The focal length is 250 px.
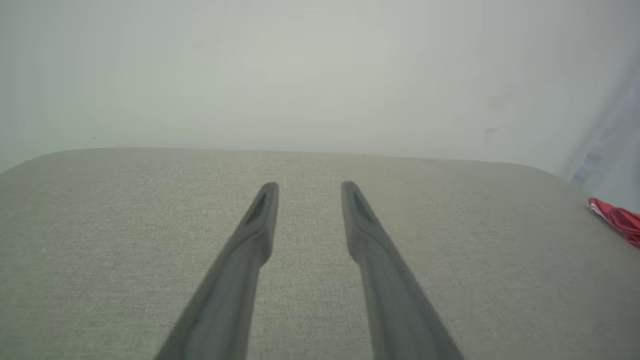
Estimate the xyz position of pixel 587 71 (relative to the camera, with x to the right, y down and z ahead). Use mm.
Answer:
(828, -302, 706)

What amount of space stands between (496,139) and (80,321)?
3.292 feet

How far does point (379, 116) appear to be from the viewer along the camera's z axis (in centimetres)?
68.8

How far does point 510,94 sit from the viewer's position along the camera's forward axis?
2.341ft

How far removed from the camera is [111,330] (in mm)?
171

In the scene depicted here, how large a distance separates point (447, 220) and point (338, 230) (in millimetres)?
156

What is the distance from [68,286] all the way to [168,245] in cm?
8.1

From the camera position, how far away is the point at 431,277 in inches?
9.69

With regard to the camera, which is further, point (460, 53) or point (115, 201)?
point (460, 53)

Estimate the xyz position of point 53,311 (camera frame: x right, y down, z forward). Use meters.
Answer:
(-0.206, 0.111, 0.174)

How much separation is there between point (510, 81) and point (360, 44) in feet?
1.548

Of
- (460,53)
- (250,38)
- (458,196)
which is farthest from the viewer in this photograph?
(460,53)

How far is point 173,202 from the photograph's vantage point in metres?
0.297

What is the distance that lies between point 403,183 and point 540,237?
0.197 m

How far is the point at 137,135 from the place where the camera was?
61.6cm

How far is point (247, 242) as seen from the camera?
0.079 meters

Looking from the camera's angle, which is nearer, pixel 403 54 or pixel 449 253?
pixel 449 253

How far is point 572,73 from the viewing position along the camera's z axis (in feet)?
2.313

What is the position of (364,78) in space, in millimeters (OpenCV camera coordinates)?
(117, -235, 631)

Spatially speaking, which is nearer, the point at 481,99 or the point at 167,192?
the point at 167,192

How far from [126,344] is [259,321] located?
0.094 m

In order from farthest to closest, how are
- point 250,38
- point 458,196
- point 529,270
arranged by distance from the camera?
1. point 250,38
2. point 458,196
3. point 529,270

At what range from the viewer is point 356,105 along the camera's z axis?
2.175 ft
